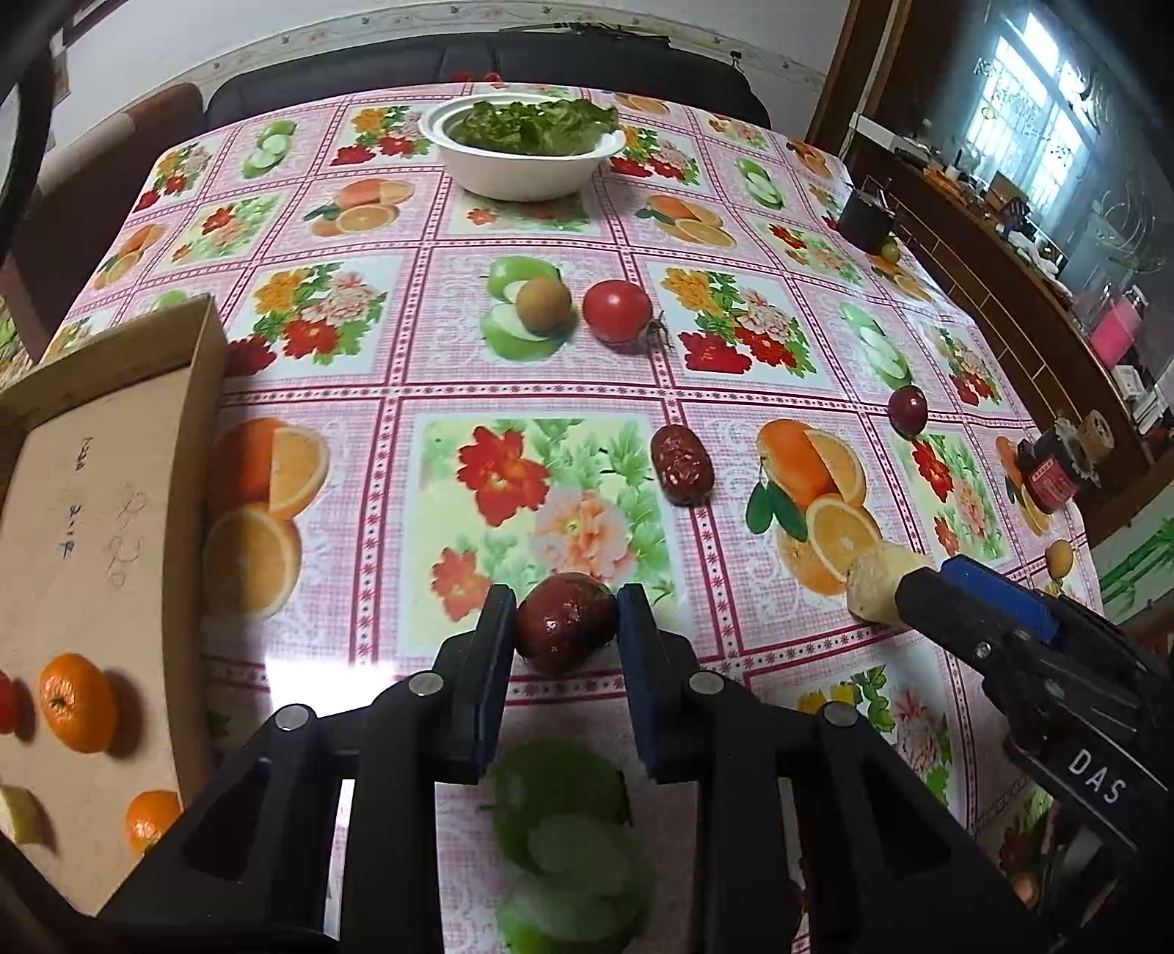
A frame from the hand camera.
If the dark red jujube and the dark plum traded places in a tray, with the dark red jujube moving to where the dark plum is, which way in the image would the dark red jujube move, left or right?
Right.
Which half of the frame is the better place to drop a tool that must not touch the dark plum, right or left?
Left.
Comparing closeness to the camera, which of these claims is accurate: the green grape near (890, 252) is nearer or the dark plum is nearer?
The dark plum is nearer.
Which is nearer the right edge of the frame, the dark red jujube or the green grape near (890, 252)?
The green grape.
To tow the green grape near (890, 252) over to the brown kiwi, which way should the robot drag it, left or right?
Left.
If the image is split into two equal columns numbered 0 and 1 from the left, which holds the black cup, column 0 or column 1?
Column 1.
